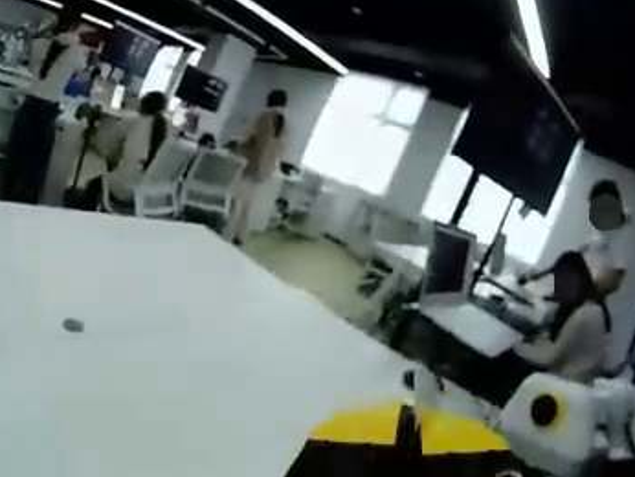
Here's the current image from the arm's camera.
the spot at <256, 213> camera depth: 4.45 metres
the spot at <369, 147> depth estimate: 5.38 metres
range to the spot at <575, 177>: 3.85 metres
range to the spot at <318, 169>: 5.72 metres
the spot at <612, 200> distance to camera: 1.76 metres
sensor-to-spot at <494, 303> distance: 1.92 metres
depth at the spot at <118, 110>: 3.00 metres
true distance the spot at <494, 303> to the spot at <575, 177>: 3.05 metres
